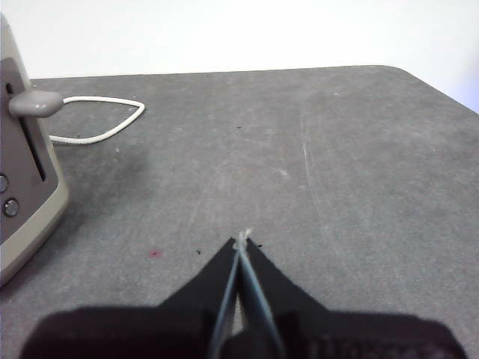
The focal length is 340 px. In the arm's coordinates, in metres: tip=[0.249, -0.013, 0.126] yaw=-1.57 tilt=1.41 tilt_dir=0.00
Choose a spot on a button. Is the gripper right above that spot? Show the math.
Button: pixel (10, 206)
Where the gripper would land: below the picture
Offset right in the picture ~ -0.166 m
Offset up in the picture ~ 0.095 m
Picture right, in the arm's axes = (cos(yaw), sin(yaw)) = (cos(-1.57), sin(-1.57)) = (0.001, -1.000)
Picture up, in the arm's axes = (-sin(yaw), cos(yaw)) = (1.000, 0.001)
Move = offset right * picture right + offset up * picture up = -0.166 * (0.001, -1.000) + 0.095 * (1.000, 0.001) = (0.095, 0.166) m
New position = tip + move = (0.249, -0.013) + (0.095, 0.166) = (0.344, 0.153) m
Distance to move = sqrt(0.095**2 + 0.166**2) = 0.191 m
Lined up (within 0.02 m)? 0.191 >= 0.02, so no
